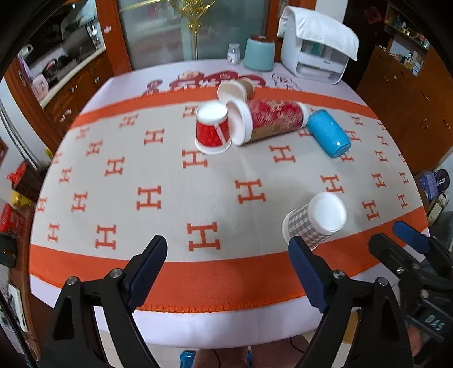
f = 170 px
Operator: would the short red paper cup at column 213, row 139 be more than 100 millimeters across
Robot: No
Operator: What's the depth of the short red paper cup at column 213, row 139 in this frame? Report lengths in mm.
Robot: 294 millimeters
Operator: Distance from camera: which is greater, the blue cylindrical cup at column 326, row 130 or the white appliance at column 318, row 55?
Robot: The white appliance
